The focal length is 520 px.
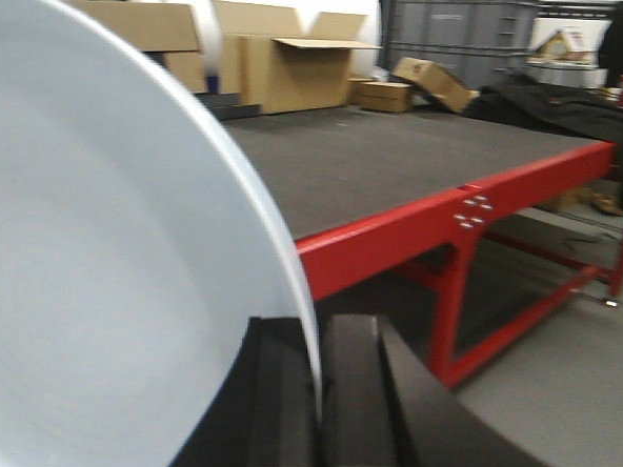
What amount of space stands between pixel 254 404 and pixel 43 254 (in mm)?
104

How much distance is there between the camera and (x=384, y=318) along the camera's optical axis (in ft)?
0.381

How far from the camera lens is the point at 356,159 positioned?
52.46 inches

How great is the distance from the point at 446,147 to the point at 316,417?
58.32 inches

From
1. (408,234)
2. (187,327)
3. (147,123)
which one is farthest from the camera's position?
(408,234)

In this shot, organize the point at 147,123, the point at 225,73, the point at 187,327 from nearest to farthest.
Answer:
the point at 147,123 → the point at 187,327 → the point at 225,73

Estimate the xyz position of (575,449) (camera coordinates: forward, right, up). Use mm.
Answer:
(1513, 748, -613)

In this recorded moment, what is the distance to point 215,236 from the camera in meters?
0.130

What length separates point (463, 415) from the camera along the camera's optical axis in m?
0.080

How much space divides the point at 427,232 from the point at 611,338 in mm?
1398

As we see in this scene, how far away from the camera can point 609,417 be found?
64.29 inches

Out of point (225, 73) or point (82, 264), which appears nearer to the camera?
point (82, 264)

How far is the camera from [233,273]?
130mm

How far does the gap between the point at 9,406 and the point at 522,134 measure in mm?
1733

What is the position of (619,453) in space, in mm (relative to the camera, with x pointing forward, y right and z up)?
(1497, 866, -621)

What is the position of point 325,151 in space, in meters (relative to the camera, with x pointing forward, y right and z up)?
(1.380, 0.040, 0.219)

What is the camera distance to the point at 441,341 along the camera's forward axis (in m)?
1.222

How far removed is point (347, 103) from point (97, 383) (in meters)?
2.051

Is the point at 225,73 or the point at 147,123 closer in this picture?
the point at 147,123

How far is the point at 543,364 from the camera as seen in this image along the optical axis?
187.5 centimetres

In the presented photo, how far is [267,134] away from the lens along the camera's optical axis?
1.534m

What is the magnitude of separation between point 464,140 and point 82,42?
157.0cm

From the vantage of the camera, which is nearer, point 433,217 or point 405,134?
point 433,217
